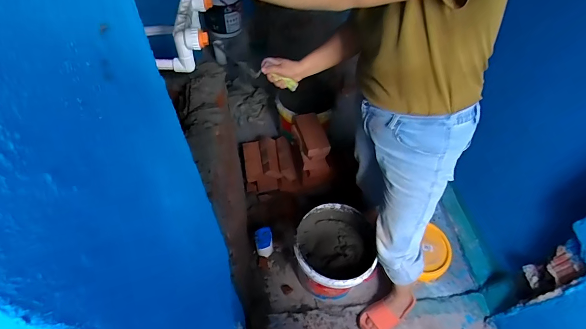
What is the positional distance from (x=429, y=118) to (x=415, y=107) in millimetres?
43

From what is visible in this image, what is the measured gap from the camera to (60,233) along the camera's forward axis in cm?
18.2

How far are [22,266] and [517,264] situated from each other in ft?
5.186

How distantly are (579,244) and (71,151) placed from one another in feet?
4.177

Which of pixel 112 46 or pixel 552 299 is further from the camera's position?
pixel 552 299

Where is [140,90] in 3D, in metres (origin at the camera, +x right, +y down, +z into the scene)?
(-0.149, -0.072, 0.312)

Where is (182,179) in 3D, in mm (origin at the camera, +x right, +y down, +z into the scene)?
(-149, 20, 433)

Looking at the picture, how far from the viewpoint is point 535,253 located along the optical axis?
1186 millimetres

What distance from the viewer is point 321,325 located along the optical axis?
1300 mm

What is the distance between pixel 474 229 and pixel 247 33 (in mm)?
2007

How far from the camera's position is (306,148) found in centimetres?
140.9

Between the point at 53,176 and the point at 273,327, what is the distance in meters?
1.283

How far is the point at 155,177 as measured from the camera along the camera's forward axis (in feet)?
1.115

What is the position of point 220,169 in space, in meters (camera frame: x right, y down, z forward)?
(-0.176, 0.012, 0.780)

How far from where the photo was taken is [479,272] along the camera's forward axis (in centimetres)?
143.1

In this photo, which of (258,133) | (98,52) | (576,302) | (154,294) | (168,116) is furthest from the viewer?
(258,133)

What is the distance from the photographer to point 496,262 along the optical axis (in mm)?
1374

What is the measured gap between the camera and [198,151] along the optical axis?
2.310 feet

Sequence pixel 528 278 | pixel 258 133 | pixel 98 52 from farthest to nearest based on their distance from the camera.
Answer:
pixel 258 133 → pixel 528 278 → pixel 98 52

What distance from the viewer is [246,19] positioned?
2.351 m

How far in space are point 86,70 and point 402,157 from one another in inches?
28.65

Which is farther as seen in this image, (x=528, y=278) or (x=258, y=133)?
(x=258, y=133)

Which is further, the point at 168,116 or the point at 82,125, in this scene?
the point at 168,116
